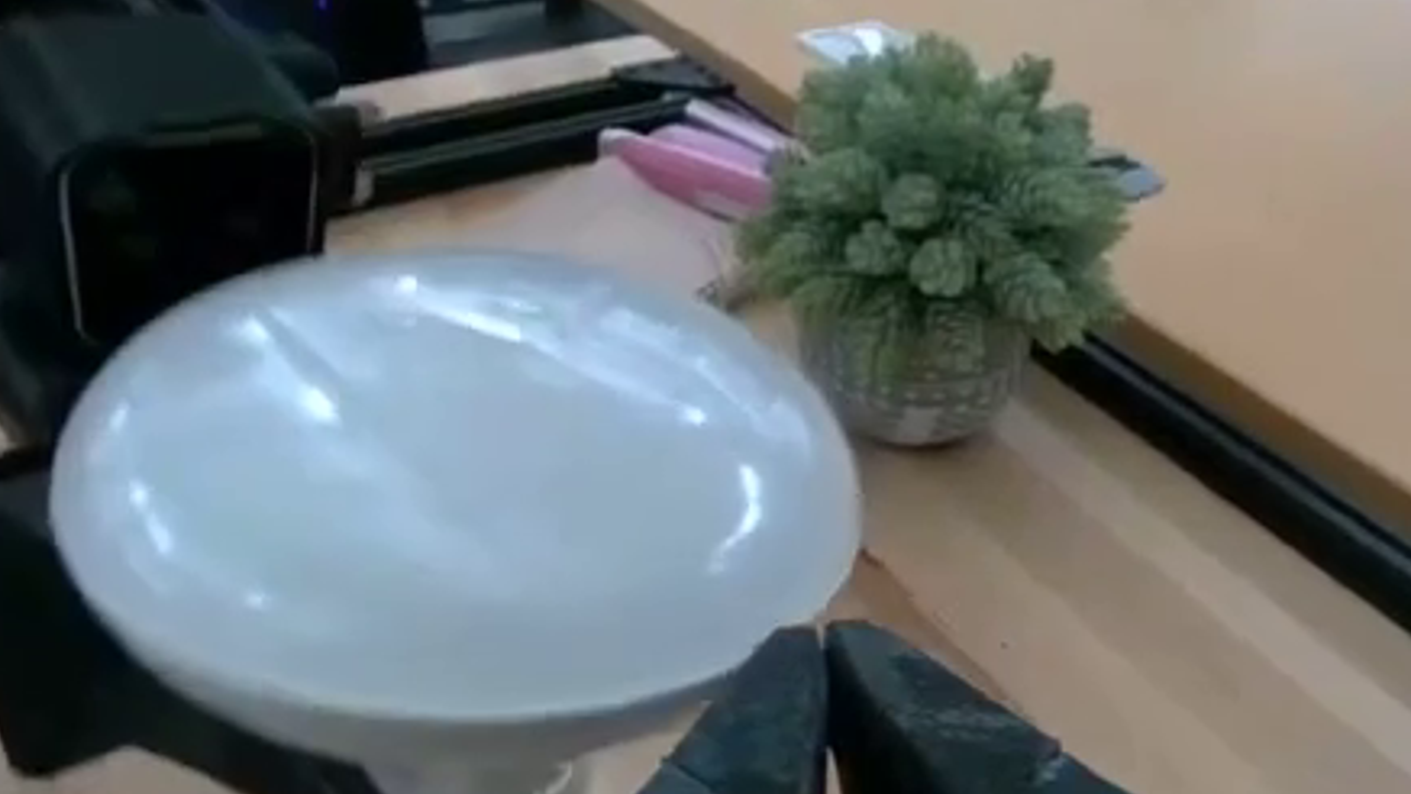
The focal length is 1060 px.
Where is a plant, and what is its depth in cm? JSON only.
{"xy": [937, 227], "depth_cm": 36.6}
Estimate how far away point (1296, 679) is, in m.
0.350
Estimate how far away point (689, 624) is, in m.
0.121
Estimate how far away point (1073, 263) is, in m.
0.376
